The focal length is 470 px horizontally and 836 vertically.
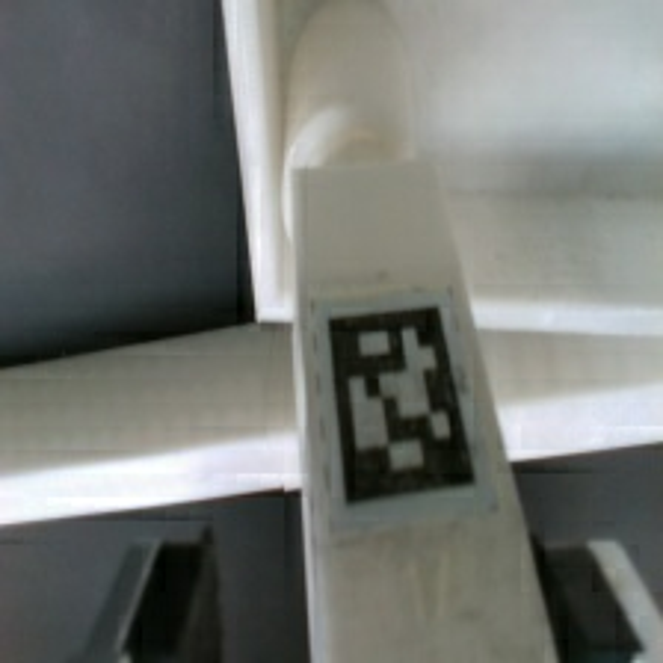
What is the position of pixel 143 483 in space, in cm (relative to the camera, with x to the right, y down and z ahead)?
(-6.9, 3.2, 16.8)

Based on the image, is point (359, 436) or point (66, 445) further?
point (66, 445)

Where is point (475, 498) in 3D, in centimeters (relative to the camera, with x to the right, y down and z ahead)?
(2.0, 1.4, 6.8)

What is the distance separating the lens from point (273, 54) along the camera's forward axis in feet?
0.359

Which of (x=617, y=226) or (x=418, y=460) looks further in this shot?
(x=617, y=226)

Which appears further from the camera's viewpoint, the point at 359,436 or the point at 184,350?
the point at 184,350

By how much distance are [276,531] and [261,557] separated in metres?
0.022

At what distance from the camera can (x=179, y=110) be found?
0.137 m

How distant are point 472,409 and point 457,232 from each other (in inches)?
2.63

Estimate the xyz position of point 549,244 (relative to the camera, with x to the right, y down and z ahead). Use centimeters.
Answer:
(6.0, -1.3, 13.2)

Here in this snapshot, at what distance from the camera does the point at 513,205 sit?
0.139 meters

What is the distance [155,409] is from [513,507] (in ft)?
0.446

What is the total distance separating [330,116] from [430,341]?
0.039 metres

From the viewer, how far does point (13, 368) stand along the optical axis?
0.626 feet

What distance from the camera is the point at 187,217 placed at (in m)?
0.155

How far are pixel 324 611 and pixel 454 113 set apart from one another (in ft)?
0.318

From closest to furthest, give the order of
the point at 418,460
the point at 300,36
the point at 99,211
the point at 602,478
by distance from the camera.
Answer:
the point at 418,460 < the point at 300,36 < the point at 99,211 < the point at 602,478

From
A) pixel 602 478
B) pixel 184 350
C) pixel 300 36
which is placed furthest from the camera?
pixel 602 478

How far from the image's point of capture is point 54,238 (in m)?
0.160

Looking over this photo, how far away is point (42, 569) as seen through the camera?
0.279m

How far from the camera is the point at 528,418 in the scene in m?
0.147

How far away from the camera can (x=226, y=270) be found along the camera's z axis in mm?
165

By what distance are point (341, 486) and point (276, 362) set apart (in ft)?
0.335
